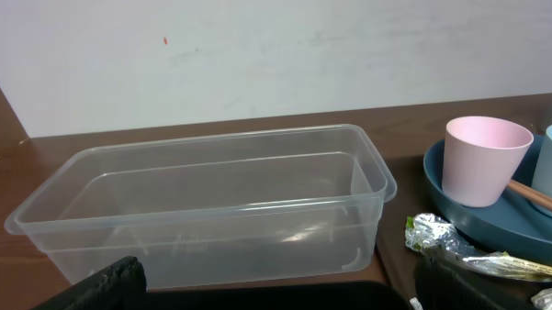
The arm's lateral step to align the jaws with the foil at x=549, y=301 is 20.0 cm to the right.
Depth-wise, along the approach, the foil at x=549, y=301 lies in front of the fingers by 8.1 cm.
In the wrist view, the vertical jog that puts the tool tip in line with the foil at x=549, y=301 is 11.3 cm down.
